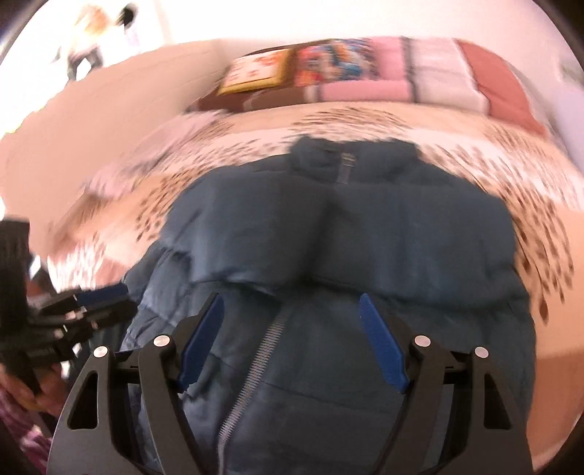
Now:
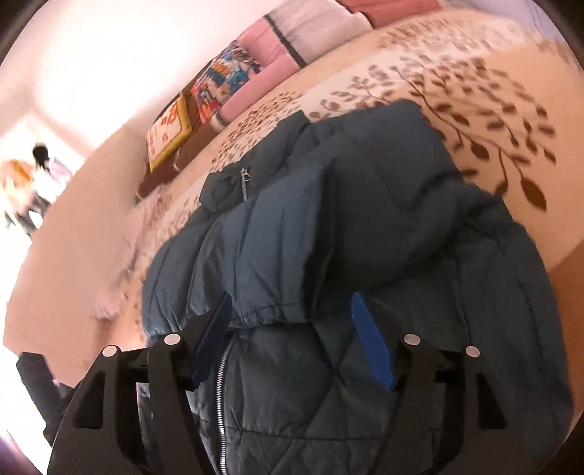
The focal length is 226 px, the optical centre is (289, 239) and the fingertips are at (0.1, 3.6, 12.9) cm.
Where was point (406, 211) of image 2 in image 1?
[487, 273]
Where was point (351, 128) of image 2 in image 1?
[460, 191]
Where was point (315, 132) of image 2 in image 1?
[426, 171]
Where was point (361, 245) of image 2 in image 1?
[457, 277]
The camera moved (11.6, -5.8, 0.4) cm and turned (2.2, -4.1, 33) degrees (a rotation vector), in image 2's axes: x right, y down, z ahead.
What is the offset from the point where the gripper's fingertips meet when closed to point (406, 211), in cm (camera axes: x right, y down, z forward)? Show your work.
Same point in image 1: (487, 273)
Lens distortion: too large to triangulate
Estimated depth ~ 14.3 cm
Right of the camera ~ 8.2 cm
Down from the camera ~ -1.9 cm
Offset = (right, down, depth) - fingertips = (8.2, -1.9, 14.3) - (0.1, 3.6, 12.9) = (8.1, -5.5, 1.4) cm
Would the fingertips close on that exact spot? no
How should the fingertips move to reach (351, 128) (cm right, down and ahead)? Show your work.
Same point in image 1: (460, 191)
Lens distortion: too large to triangulate
Estimated depth ~ 22.9 cm
Right of the camera ~ 7.1 cm
Down from the camera ~ -12.7 cm
Offset = (right, down, depth) - fingertips = (7.1, -12.7, 22.9) - (0.1, 3.6, 12.9) = (7.0, -16.3, 10.0) cm
Would the fingertips close on that exact spot? no
